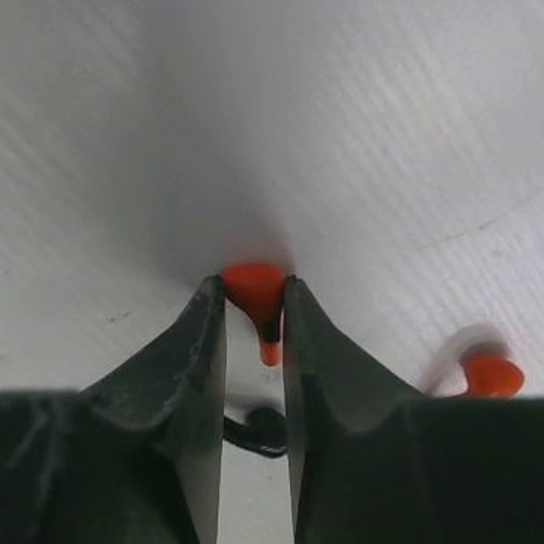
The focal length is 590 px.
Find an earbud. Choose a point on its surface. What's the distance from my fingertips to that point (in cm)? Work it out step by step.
Where the fingertips would meet: pixel (256, 290), depth: about 14.9 cm
Earbud: pixel (262, 435), depth: about 17.0 cm
Ahead = object depth - fingertip depth = 17.0 - 14.9 = 2.1 cm
Right of the fingertips: about 0.1 cm
Down from the fingertips: about 4.5 cm
Straight-line distance = sqrt(ahead^2 + right^2 + down^2) = sqrt(2.1^2 + 0.1^2 + 4.5^2) = 5.0 cm
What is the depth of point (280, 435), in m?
0.17
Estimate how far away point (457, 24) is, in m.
0.12
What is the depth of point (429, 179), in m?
0.14
